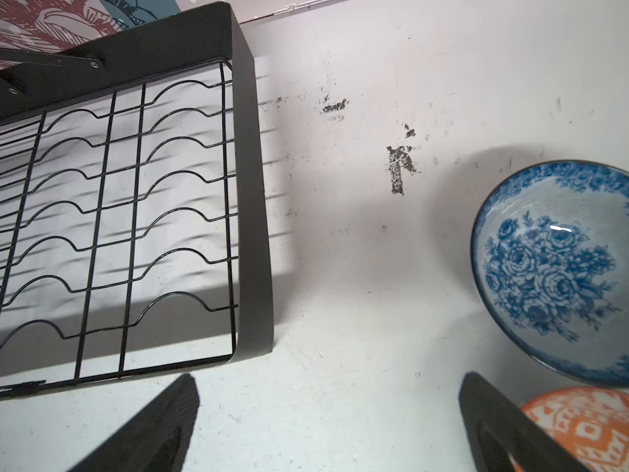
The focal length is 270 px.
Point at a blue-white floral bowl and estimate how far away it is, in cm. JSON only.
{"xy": [591, 256], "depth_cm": 18.2}
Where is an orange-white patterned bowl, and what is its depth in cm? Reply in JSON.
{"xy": [622, 436], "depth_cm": 14.5}
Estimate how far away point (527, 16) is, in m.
0.269
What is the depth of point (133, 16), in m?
0.348
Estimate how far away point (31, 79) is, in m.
0.269
